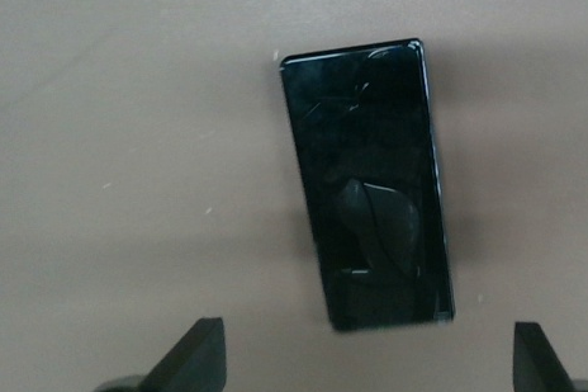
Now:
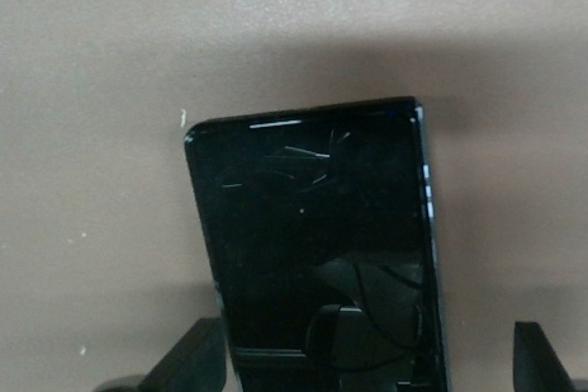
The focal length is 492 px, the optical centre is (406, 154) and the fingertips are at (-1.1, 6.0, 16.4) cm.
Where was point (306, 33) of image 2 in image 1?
[351, 1]
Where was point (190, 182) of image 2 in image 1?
[285, 106]
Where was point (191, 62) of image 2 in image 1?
[282, 20]
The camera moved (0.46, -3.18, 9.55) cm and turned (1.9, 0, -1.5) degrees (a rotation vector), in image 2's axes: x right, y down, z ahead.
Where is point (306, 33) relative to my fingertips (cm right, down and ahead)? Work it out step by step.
In image 1: (351, 1)
Lens distortion: small
Without the rotation = (351, 1) rotated by (-1.9, 0, 1.5) degrees = (355, 17)
Disparity in x = 355 - 306 = 49 px
Pixels from centre = 355 - 406 = -51 px
Depth = (focal length * move right - pixels from centre * move ahead) / disparity = (492 * 0.46 - (-51) * 9.55) / 49 = (226.32 - (-487.05)) / 49 = 713.37 / 49 = 14.6 cm
Right of the camera = (x - centre x) * depth / focal length = (306 - 406) * 14.6 / 492 = -3.0 cm
Down from the camera = (y - centre y) * depth / focal length = (33 - 154) * 14.6 / 492 = -3.6 cm
Offset = (right, down, depth) - fingertips = (-3.0, -3.6, 14.6) - (-1.1, 6.0, 16.4) = (-1.9, -9.6, -1.8) cm
Is that point where the fingertips would close? no
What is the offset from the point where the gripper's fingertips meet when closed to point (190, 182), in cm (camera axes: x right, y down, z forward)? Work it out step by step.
In image 1: (285, 106)
Lens distortion: small
Without the rotation = (285, 106) rotated by (-1.9, 0, 1.5) degrees = (286, 119)
Disparity in x = 286 - 190 = 96 px
Pixels from centre = 286 - 406 = -120 px
Depth = (focal length * move right - pixels from centre * move ahead) / disparity = (492 * 0.46 - (-120) * 9.55) / 96 = (226.32 - (-1146)) / 96 = 1372.32 / 96 = 14.3 cm
Right of the camera = (x - centre x) * depth / focal length = (190 - 406) * 14.3 / 492 = -6.3 cm
Down from the camera = (y - centre y) * depth / focal length = (182 - 154) * 14.3 / 492 = 0.8 cm
Offset = (right, down, depth) - fingertips = (-6.3, 0.8, 14.3) - (-1.1, 6.0, 16.4) = (-5.2, -5.2, -2.1) cm
Is that point where the fingertips would close? no
